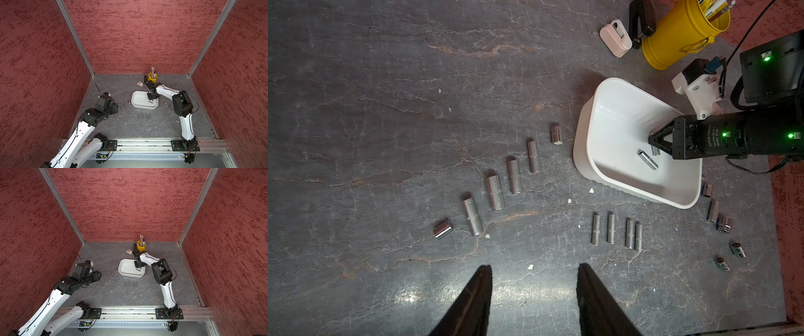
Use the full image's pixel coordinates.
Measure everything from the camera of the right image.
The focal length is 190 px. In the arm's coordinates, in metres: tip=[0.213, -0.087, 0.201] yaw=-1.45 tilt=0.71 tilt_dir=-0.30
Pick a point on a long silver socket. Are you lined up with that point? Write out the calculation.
Long silver socket: at (648, 159)
Where the gripper would land if lowered straight down: (489, 226)
Offset right in the picture ≈ 0.309 m
Offset up in the picture ≈ 0.113 m
Picture right, in the arm's axes = (cos(yaw), sin(yaw)) = (cos(-1.45), sin(-1.45)) = (0.121, -0.993)
Picture up, in the arm's axes = (-sin(yaw), cos(yaw)) = (0.993, 0.121)
Move = offset right × picture right + offset up × picture up = 0.309 × (0.121, -0.993) + 0.113 × (0.993, 0.121) = (0.150, -0.293) m
Target = tip + move = (0.213, -0.087) + (0.150, -0.293) = (0.363, -0.380) m
Distance to move = √(0.150² + (-0.293)²) = 0.329 m
Lined up (within 0.02 m)? 0.329 ≥ 0.02, so no
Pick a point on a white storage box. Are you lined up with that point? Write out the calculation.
White storage box: at (610, 122)
Where the gripper would land if lowered straight down: (489, 226)
Offset right in the picture ≈ 0.225 m
Offset up in the picture ≈ 0.176 m
Picture right, in the arm's axes = (cos(yaw), sin(yaw)) = (cos(-1.45), sin(-1.45)) = (0.121, -0.993)
Picture up, in the arm's axes = (-sin(yaw), cos(yaw)) = (0.993, 0.121)
Move = offset right × picture right + offset up × picture up = 0.225 × (0.121, -0.993) + 0.176 × (0.993, 0.121) = (0.202, -0.202) m
Target = tip + move = (0.213, -0.087) + (0.202, -0.202) = (0.415, -0.289) m
Distance to move = √(0.202² + (-0.202)²) = 0.286 m
Lined up (within 0.02 m)? 0.286 ≥ 0.02, so no
